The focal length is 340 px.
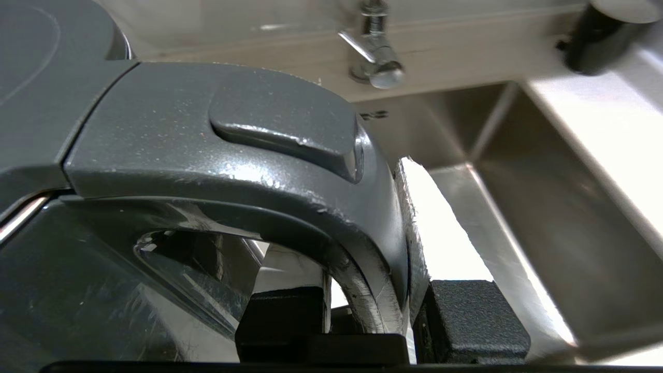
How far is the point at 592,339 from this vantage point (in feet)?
1.60

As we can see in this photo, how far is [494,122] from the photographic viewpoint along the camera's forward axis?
0.60m

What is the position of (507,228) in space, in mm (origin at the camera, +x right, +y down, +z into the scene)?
(323, 69, 624)

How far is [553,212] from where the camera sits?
0.52m

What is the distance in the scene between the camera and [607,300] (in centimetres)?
45.5

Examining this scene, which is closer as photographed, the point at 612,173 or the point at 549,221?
the point at 612,173

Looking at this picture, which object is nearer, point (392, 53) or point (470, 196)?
point (392, 53)

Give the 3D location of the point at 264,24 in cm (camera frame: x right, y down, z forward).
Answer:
(-10.0, -24.2, 48.5)

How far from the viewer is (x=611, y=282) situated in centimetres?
44.5

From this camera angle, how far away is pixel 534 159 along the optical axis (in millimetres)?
537

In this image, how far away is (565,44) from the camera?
56.5 centimetres

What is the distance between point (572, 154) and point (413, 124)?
0.23m

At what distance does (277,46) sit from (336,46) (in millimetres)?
92

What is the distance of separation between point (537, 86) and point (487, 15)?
150 mm

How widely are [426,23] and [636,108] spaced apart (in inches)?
13.25

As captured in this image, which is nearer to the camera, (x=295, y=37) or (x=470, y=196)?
(x=295, y=37)

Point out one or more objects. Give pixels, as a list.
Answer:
- dark lid (31, 77)
- clear window (78, 290)

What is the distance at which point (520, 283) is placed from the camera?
0.57 m
